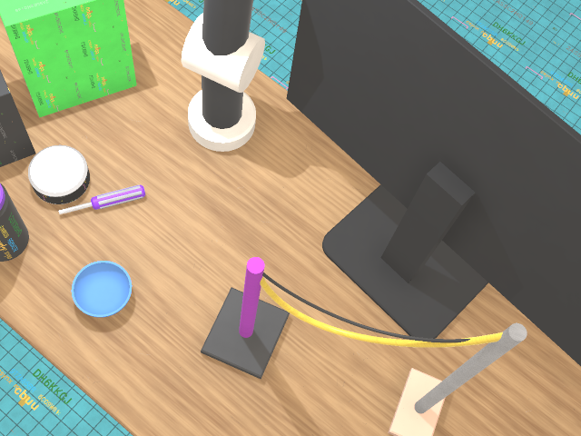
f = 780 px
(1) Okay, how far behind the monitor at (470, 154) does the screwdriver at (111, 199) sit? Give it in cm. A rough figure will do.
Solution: 28
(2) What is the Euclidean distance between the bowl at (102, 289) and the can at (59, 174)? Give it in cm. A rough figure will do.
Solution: 18
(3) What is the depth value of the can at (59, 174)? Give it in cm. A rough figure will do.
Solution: 114
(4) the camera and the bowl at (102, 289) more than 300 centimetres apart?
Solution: no
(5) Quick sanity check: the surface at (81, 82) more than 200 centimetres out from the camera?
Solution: no
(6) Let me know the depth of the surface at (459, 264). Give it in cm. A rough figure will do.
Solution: 116
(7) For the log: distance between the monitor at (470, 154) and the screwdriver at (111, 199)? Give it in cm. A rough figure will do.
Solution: 54
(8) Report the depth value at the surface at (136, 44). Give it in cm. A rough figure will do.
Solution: 128
